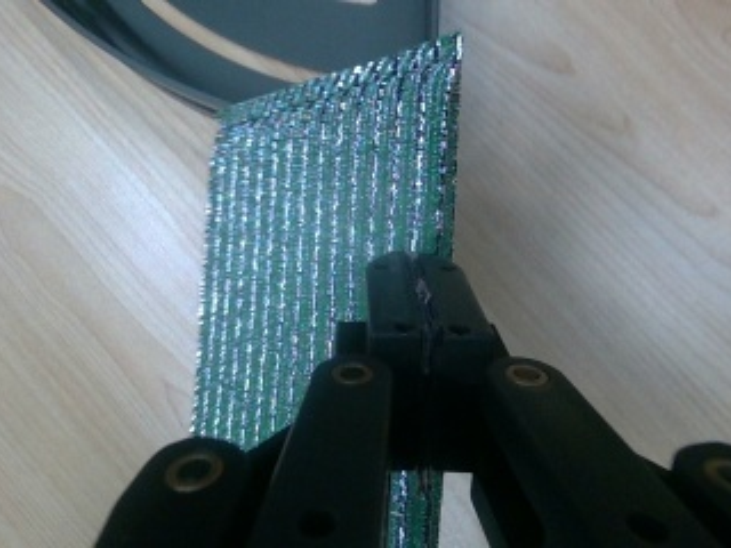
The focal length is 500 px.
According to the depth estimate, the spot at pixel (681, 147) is 8 in from the camera.
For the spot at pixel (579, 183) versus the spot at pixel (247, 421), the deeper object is the spot at pixel (579, 183).
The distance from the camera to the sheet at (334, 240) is 6 in.
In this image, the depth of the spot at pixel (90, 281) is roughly 9 in.
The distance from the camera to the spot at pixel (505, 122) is 8 in.
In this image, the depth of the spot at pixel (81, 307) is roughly 9 in.
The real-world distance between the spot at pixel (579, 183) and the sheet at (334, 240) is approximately 5 in.
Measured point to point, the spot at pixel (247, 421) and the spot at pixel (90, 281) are 5 in apart.
